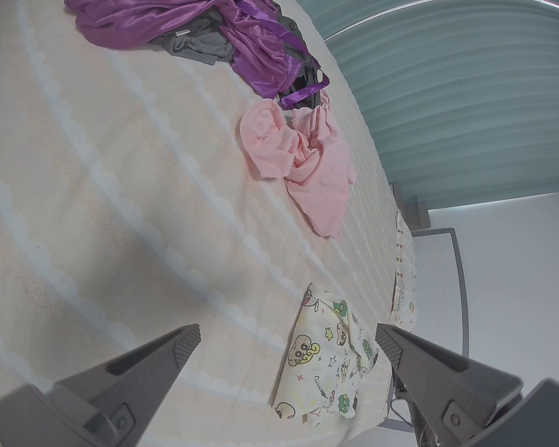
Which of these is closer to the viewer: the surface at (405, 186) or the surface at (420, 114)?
surface at (420, 114)
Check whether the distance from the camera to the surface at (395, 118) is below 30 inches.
No.
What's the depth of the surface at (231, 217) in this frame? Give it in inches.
8.2
